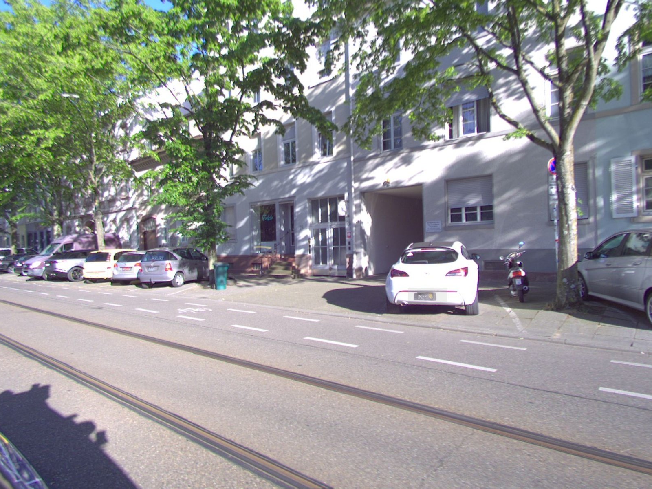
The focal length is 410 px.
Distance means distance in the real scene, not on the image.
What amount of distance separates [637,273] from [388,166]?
966cm

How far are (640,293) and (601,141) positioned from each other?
5936mm

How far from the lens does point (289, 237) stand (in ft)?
66.1

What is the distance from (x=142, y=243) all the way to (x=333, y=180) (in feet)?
58.7

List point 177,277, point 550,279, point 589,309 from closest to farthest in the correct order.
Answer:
point 589,309 → point 550,279 → point 177,277

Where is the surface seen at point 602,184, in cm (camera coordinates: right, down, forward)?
(760, -160, 1125)

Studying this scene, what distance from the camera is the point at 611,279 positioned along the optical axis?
7836 mm

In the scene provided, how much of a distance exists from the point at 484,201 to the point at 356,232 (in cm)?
516

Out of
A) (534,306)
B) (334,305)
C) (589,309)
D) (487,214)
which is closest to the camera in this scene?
(589,309)

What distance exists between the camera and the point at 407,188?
1599 centimetres

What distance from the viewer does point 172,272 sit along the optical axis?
51.9 ft

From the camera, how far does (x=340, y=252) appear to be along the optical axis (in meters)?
20.5

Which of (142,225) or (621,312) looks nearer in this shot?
(621,312)

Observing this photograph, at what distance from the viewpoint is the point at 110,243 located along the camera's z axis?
25773 millimetres

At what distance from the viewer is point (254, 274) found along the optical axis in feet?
68.2

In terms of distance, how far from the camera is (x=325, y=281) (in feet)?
55.4

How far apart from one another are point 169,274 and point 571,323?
13452 mm

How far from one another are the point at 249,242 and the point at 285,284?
18.4ft

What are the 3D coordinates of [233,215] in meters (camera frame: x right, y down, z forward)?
(-5.09, -1.55, 22.23)

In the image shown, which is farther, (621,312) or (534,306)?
(534,306)

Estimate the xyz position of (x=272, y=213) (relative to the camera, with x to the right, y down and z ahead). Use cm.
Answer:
(-302, -172, 2304)

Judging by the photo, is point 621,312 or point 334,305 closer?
point 621,312

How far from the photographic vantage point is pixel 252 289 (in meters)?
15.2
